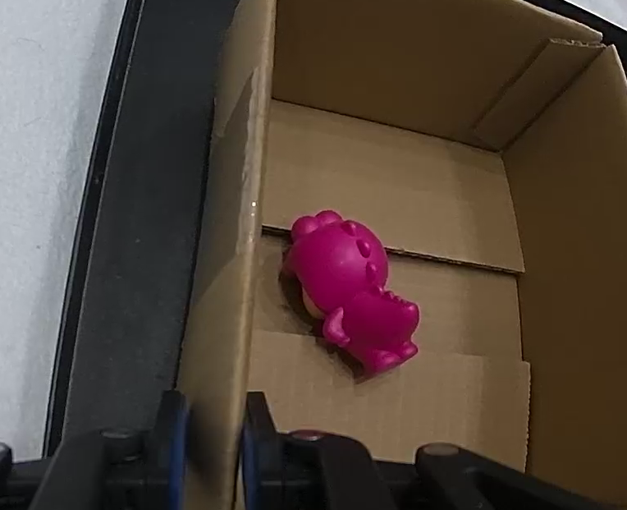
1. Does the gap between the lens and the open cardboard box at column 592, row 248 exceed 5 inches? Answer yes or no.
yes
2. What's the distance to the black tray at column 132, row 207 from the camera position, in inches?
approx. 9.1 inches
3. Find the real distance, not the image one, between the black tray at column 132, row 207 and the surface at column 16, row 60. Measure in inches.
approx. 3.6 inches
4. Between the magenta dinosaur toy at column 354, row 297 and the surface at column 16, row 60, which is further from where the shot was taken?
the surface at column 16, row 60
